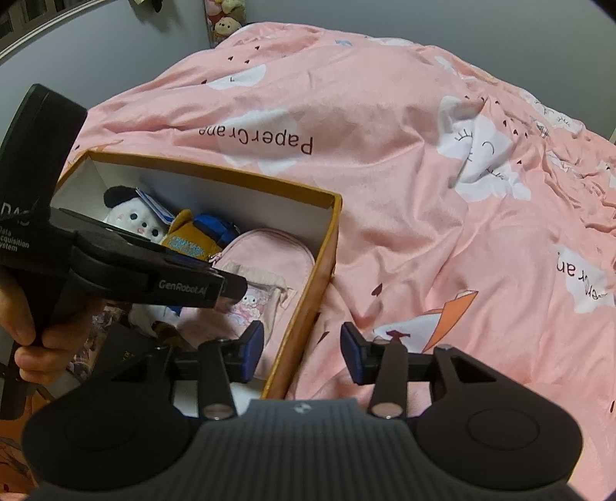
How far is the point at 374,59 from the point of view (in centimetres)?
34.2

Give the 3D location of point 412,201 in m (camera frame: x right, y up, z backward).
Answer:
(0.108, 0.056, -0.279)

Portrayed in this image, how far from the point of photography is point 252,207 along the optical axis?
0.23 metres

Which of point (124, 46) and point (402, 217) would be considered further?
point (124, 46)

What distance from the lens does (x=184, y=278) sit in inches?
5.75

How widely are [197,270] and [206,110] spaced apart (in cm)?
34.6

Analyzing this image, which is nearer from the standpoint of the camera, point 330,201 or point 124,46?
point 330,201

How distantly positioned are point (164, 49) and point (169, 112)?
1525mm

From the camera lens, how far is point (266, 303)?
21.0cm

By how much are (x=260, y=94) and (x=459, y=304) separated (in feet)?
1.24

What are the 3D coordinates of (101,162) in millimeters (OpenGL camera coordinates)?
(-228, 103, -240)

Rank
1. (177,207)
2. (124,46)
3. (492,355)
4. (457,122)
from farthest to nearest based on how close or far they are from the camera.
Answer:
(124,46) > (457,122) > (177,207) > (492,355)

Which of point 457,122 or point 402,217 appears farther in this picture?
point 457,122

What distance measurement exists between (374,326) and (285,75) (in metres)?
0.39

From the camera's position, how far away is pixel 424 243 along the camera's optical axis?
263 millimetres

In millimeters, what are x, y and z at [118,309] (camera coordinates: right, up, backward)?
(-186, -53, -229)

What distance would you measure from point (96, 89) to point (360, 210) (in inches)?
62.83

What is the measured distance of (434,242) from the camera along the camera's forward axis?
263 mm

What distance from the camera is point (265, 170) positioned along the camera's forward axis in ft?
1.21

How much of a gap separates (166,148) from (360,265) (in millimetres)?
337

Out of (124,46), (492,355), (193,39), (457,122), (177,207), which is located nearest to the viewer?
(492,355)

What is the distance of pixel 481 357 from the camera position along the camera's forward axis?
0.18m

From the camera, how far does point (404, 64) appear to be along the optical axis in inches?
13.23
